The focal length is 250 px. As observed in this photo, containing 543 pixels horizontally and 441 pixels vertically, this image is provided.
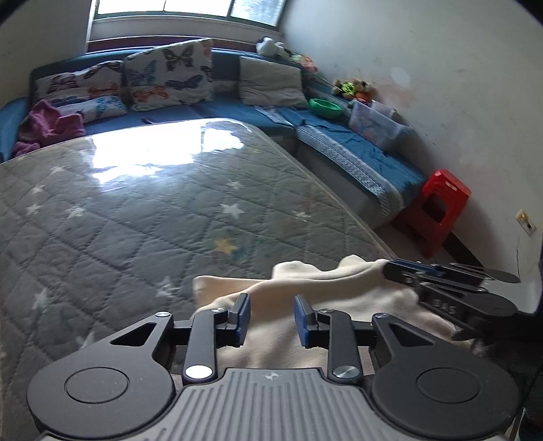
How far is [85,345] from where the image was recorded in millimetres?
143

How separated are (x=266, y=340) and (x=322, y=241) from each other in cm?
15.8

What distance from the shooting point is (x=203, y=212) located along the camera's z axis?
0.28m

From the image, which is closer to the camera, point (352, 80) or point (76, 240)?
point (76, 240)

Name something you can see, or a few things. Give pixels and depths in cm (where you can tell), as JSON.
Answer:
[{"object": "cream garment", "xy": [328, 293], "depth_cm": 20.8}, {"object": "grey quilted table", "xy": [136, 210], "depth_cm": 25.4}, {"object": "purple garment", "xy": [51, 126]}, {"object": "green bowl", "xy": [325, 108], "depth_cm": 171.4}, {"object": "red stool", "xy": [438, 207], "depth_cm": 141.5}, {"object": "clear plastic bin", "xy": [377, 126]}]

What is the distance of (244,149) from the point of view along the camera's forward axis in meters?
0.41

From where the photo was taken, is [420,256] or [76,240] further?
[420,256]

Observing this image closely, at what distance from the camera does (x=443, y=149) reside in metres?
1.46

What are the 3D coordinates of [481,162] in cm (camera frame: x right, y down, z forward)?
(145.2, -53.3, 124.6)

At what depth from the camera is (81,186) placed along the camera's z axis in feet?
0.83

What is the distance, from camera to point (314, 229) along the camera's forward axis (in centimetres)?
30.9

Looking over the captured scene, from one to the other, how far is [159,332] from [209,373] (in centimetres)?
2.8

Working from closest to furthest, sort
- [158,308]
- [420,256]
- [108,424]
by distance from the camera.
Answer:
1. [108,424]
2. [158,308]
3. [420,256]

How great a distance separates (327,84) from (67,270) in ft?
7.68

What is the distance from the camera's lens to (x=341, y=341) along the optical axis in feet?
0.26

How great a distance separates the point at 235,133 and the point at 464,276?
0.44 m

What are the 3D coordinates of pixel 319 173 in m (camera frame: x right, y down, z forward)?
(0.292, -0.406, 1.528)

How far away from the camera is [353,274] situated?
22.2 centimetres
